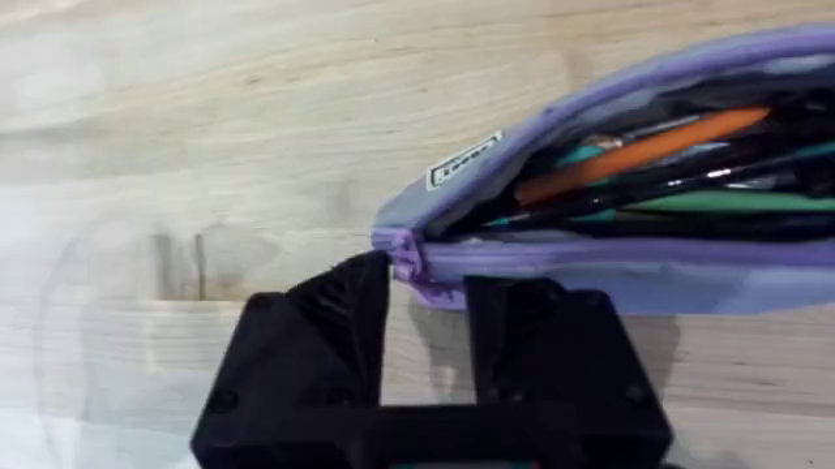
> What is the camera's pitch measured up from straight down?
~19°
